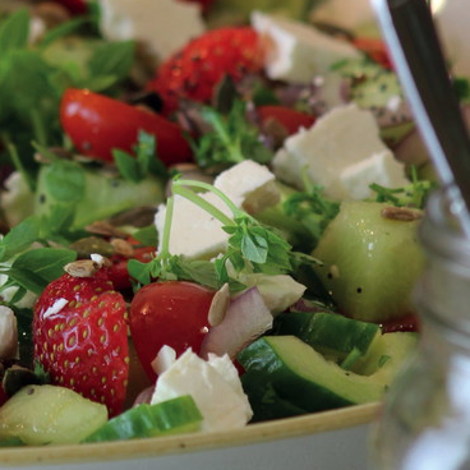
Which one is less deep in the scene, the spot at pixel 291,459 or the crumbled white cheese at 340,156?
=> spot at pixel 291,459
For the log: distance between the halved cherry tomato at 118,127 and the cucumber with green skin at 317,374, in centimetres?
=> 11.2
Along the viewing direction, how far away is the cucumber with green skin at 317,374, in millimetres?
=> 374
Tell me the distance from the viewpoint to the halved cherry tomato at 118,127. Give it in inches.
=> 18.3
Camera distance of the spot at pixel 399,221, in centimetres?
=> 40.7
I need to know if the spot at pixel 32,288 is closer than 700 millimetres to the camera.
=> Yes
